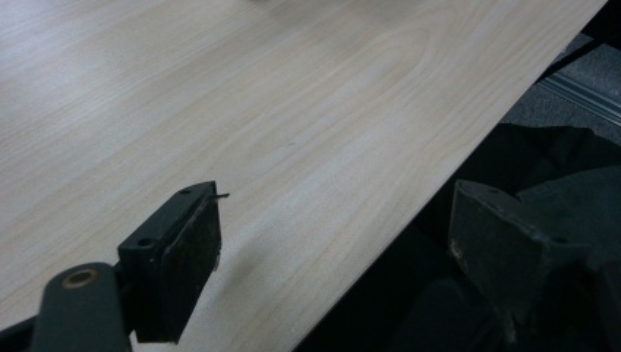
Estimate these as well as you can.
the spot at pixel (54,31) or the spot at pixel (469,194) farther away = The spot at pixel (54,31).
shallower of the spot at pixel (481,209) and the spot at pixel (91,248) = The spot at pixel (481,209).
more distant of the spot at pixel (223,286) / the spot at pixel (443,145) = The spot at pixel (443,145).
the spot at pixel (251,62) depth (from camera) = 16.6 cm.
measured distance the spot at pixel (54,31) to the spot at pixel (251,62) = 11.5 cm.
distance between the spot at pixel (469,194) and the spot at pixel (91,248) = 12.6 cm.
